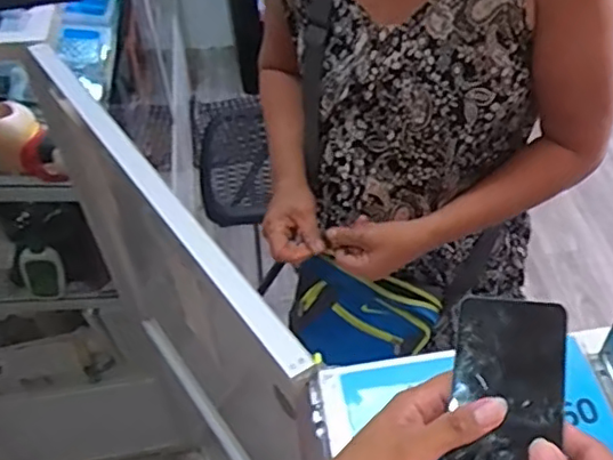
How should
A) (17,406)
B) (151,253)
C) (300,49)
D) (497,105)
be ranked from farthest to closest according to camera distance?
(17,406) → (151,253) → (300,49) → (497,105)

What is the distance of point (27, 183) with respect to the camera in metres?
1.033

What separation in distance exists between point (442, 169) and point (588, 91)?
0.182 metres

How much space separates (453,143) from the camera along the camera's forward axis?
0.722m

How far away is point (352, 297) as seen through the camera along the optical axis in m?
0.898

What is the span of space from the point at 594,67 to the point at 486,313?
0.379m

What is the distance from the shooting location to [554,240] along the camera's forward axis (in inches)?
79.43

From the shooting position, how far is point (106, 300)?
1.225 m

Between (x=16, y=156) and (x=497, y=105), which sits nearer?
(x=497, y=105)

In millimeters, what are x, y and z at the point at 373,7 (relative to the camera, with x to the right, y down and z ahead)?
(84, -254, 770)

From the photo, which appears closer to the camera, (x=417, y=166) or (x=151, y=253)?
(x=417, y=166)

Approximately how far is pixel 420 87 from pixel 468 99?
54mm

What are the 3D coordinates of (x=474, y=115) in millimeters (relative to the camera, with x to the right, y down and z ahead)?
(187, -124, 702)

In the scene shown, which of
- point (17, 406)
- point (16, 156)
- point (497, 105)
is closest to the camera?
point (497, 105)

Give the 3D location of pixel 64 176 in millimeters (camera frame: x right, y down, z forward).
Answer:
(-333, -73, 1038)

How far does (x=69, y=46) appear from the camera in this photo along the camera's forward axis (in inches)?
43.48

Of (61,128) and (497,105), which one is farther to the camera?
(61,128)

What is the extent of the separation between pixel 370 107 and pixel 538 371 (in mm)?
422

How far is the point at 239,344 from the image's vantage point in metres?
1.547

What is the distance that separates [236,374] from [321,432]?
43.18 inches

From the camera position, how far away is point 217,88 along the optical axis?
2588 millimetres

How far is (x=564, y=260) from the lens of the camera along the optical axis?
1.980 m

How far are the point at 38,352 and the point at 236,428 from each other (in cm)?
53.4
